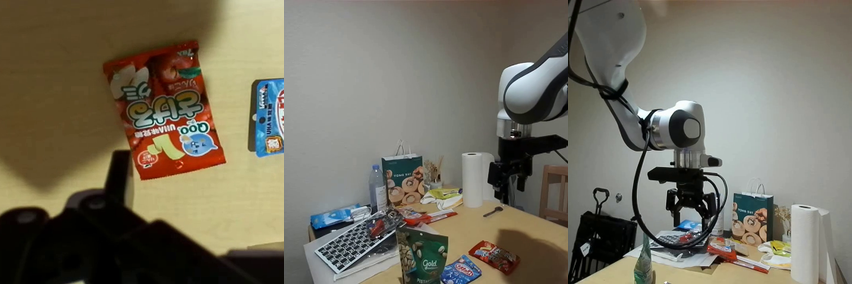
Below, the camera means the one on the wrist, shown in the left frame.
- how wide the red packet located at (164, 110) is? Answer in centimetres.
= 9.3
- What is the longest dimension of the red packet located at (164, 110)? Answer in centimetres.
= 14.4
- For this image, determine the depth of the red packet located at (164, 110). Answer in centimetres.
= 41.7
